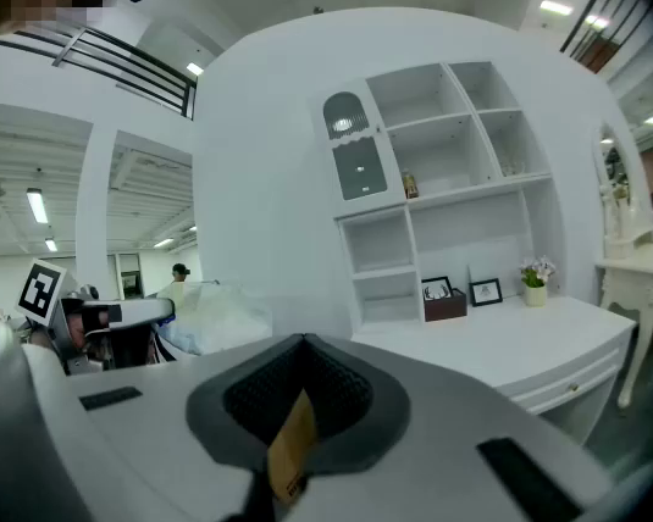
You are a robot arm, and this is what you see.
**Tell me the distance from the camera to point (x=155, y=234). I need it in inches.**
around 145.1 in

**Is point (x=442, y=205) nearer the camera than point (x=299, y=126), or is it the reverse?**
point (x=442, y=205)

**Tell me the distance from the viewpoint to point (x=449, y=139). I need it in inches.**
around 28.5 in

**camera to point (x=407, y=200) distance pls
I need it in inches.**
around 25.7 in

**What distance separates point (x=418, y=116) from the camera (inches)?**
around 31.1 in

**Tell me the distance from the camera to point (x=149, y=166). I need it in inches.**
around 59.9 in

